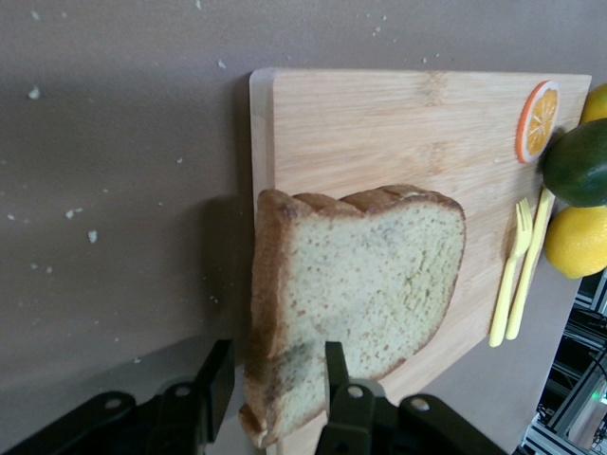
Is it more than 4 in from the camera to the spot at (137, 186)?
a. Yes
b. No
a
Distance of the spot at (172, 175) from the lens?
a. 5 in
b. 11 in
a
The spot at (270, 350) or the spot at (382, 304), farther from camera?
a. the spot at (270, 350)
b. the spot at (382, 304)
b
